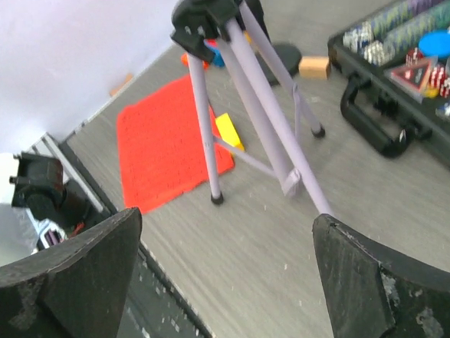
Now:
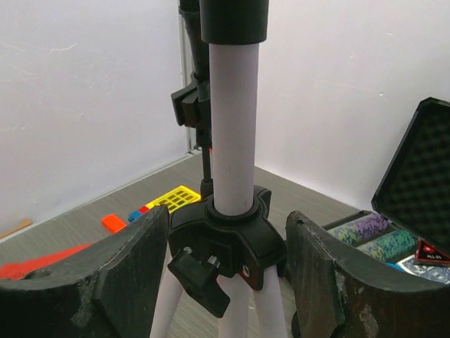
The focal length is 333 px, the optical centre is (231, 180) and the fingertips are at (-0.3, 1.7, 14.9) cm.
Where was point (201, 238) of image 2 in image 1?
[190, 18]
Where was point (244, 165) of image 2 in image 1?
out of view
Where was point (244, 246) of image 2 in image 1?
[211, 16]
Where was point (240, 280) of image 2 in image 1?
[219, 39]
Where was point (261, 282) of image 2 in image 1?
[228, 35]
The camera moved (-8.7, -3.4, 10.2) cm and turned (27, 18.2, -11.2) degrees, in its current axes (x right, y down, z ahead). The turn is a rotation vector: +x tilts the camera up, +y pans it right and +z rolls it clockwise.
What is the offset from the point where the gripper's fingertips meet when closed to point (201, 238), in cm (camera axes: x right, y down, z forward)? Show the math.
In image 1: (190, 18)
Lens distortion: small
Without the rotation = (190, 18) rotated by (-27, -18.2, 11.2) degrees = (102, 166)
Parallax in x = 102 − 201 = -99 px
Pixels from centre = 102 − 231 = -129 px
Depth = (focal length × move right − pixels from centre × move ahead) / parallax = (333 × (-8.7) − (-129) × 10.2) / (-99) = (-2897.1 − (-1315.8)) / (-99) = -1581.3 / (-99) = 16.0 cm
Right of the camera = (x − centre x) × depth / focal length = (201 − 231) × 16.0 / 333 = -1.4 cm
Down from the camera = (y − centre y) × depth / focal length = (238 − 180) × 16.0 / 333 = 2.8 cm
Offset = (right, down, depth) − fingertips = (-1.4, 2.8, 16.0) − (-0.3, 1.7, 14.9) = (-1.1, 1.1, 1.1) cm
Would closing now pinch that exact spot? maybe
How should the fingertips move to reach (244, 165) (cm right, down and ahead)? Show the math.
In image 1: out of view, so can't triangulate
Depth ≈ 14.4 cm
Right of the camera = (x − centre x) × depth / focal length = (244 − 231) × 14.4 / 333 = 0.6 cm
Down from the camera = (y − centre y) × depth / focal length = (165 − 180) × 14.4 / 333 = -0.6 cm
Offset = (right, down, depth) − fingertips = (0.6, -0.6, 14.4) − (-0.3, 1.7, 14.9) = (0.9, -2.3, -0.5) cm
Would closing now pinch that exact spot? no
